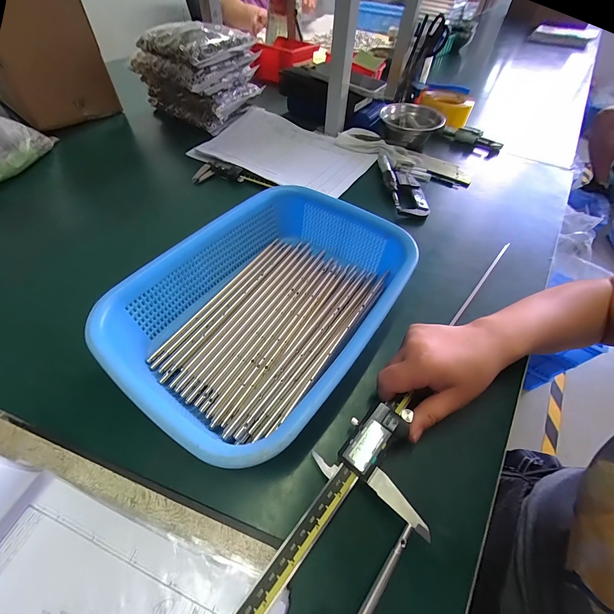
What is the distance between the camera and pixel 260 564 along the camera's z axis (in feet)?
0.661

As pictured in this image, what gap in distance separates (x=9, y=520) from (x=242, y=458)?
186mm

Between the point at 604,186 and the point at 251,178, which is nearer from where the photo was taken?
the point at 251,178

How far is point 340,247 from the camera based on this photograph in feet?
1.231

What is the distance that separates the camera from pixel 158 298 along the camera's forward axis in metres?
0.289

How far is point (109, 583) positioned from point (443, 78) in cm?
171.7

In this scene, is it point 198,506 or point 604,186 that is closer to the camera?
point 198,506

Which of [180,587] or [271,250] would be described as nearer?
[180,587]

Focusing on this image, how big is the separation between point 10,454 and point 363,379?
312 mm

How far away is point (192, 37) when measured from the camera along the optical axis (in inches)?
18.97

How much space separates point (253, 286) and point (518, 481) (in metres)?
0.381

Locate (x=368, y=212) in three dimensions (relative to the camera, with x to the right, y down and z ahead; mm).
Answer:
(71, -110, 329)

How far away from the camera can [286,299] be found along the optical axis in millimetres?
328

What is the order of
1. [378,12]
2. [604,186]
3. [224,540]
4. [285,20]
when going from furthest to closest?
[604,186], [378,12], [285,20], [224,540]

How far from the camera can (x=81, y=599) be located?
18.5cm

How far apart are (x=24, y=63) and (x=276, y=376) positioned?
70.9 cm

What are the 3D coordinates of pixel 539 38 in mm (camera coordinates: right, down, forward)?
(896, -1033, 1091)

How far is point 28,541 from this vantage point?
0.652ft

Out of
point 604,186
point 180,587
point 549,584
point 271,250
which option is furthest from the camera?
point 604,186

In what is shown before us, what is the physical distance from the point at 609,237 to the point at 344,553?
1.834m

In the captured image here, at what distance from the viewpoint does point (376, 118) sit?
58.2cm

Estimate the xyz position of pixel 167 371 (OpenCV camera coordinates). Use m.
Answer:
(-0.134, 0.062, 0.273)

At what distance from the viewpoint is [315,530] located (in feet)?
0.662
